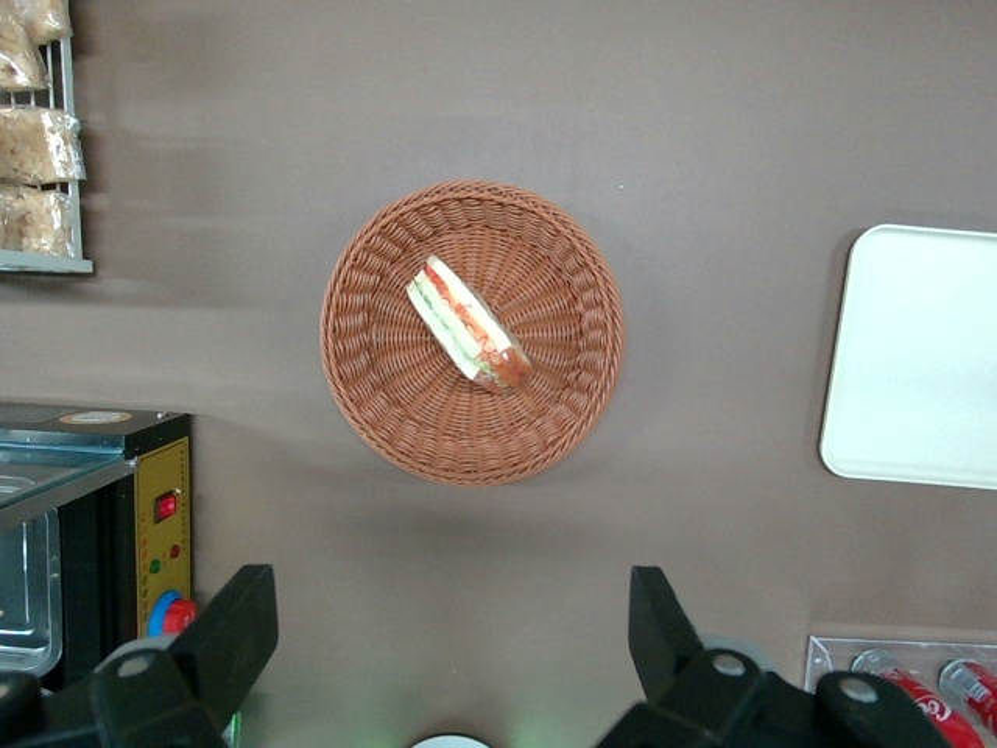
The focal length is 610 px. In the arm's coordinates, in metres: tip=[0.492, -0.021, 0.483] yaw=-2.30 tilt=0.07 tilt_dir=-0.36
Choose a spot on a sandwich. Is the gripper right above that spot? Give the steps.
Sandwich: pixel (465, 326)
Where the gripper would land: (500, 386)
Error right in the picture ≈ -0.028 m
Error up in the picture ≈ 0.064 m
Picture right, in the arm's axes = (cos(yaw), sin(yaw)) = (cos(-2.30), sin(-2.30)) = (-0.666, -0.746)
Picture up, in the arm's axes = (-sin(yaw), cos(yaw)) = (0.746, -0.666)
Move = error right × picture right + error up × picture up = -0.028 × (-0.666, -0.746) + 0.064 × (0.746, -0.666) = (0.066, -0.022) m
Goal = tip + move = (0.492, -0.021) + (0.066, -0.022) = (0.558, -0.043) m
Length of the move = √(0.066² + (-0.022)²) = 0.070 m
Lined up (within 0.02 m)? 0.070 ≥ 0.02, so no
